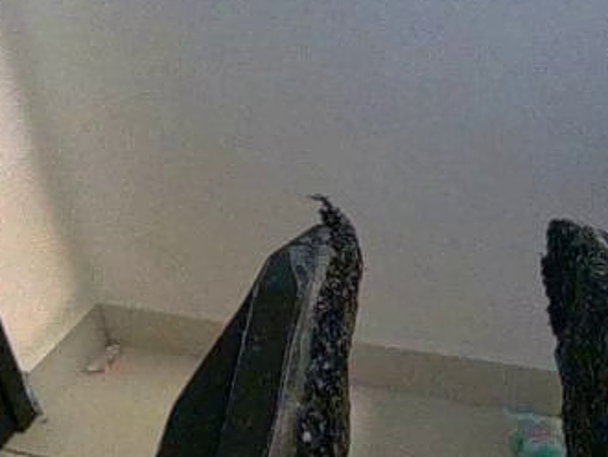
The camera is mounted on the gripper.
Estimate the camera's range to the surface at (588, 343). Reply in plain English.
Looking through the camera, the surface at (588, 343) is about 0.089 m away.
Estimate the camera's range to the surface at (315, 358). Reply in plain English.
Looking through the camera, the surface at (315, 358) is about 0.082 m away.
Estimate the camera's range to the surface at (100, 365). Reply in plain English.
Looking through the camera, the surface at (100, 365) is about 1.321 m away.
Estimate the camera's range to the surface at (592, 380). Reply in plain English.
Looking through the camera, the surface at (592, 380) is about 0.087 m away.
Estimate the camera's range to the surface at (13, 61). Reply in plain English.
Looking through the camera, the surface at (13, 61) is about 1.085 m away.
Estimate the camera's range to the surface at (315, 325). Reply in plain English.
Looking through the camera, the surface at (315, 325) is about 0.085 m away.
